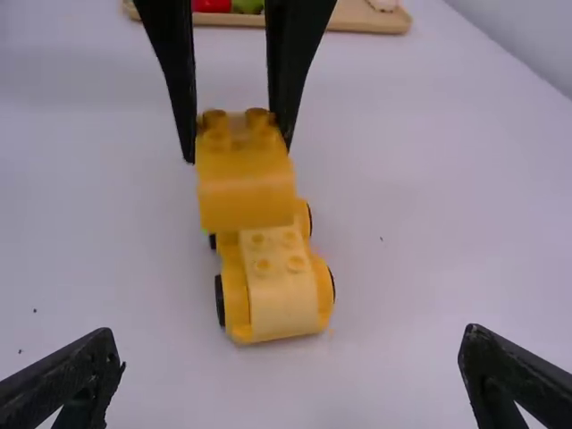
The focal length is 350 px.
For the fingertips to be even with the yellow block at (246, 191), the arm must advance 3.7 cm.
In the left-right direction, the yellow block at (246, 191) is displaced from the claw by 1.4 cm left.
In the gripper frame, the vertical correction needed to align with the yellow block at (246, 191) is 3.1 cm up.
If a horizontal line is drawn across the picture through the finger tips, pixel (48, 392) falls below it.
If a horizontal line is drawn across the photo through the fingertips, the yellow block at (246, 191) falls above it.
